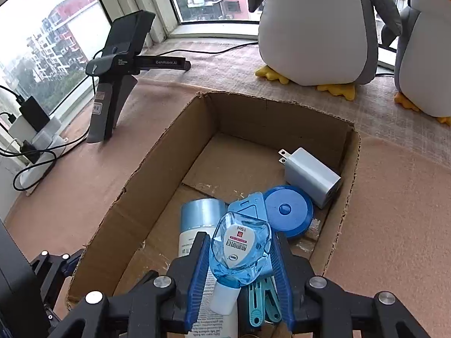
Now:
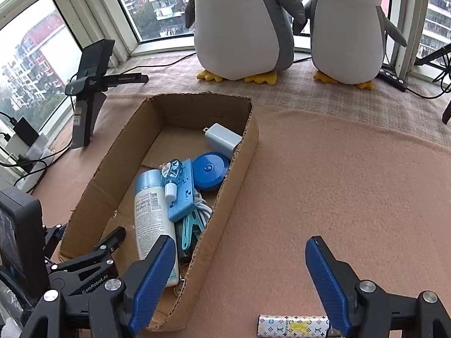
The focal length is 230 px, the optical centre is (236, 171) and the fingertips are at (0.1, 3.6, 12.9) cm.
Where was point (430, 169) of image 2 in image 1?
out of view
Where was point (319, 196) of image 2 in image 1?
[407, 256]
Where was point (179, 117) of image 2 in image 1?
[240, 125]
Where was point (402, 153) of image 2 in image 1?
out of view
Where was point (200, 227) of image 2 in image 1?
[274, 295]
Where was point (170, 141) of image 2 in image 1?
[224, 155]
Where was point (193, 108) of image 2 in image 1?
[264, 117]
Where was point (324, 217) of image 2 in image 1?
[408, 282]
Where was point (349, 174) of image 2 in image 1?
[435, 230]
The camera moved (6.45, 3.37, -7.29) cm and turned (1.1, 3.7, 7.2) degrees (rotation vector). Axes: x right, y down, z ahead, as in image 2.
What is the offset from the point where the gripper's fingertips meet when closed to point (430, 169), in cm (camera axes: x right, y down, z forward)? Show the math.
In image 1: out of view, so can't triangulate
Estimated depth ≈ 21.9 cm
Right of the camera ≈ 25.1 cm
Down from the camera ≈ -0.1 cm
Offset = (right, down, depth) - fingertips = (25.1, -0.1, 21.9) - (0.1, 3.6, 12.9) = (25.0, -3.7, 9.0) cm
Would closing now pinch that exact spot? no
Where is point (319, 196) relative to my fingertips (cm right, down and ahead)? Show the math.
In image 1: (407, 256)
Lens distortion: too large to triangulate
Estimated depth ≈ 24.0 cm
Right of the camera ≈ 9.2 cm
Down from the camera ≈ 2.8 cm
Offset = (right, down, depth) - fingertips = (9.2, 2.8, 24.0) - (0.1, 3.6, 12.9) = (9.1, -0.8, 11.1) cm
Would closing now pinch that exact spot? no
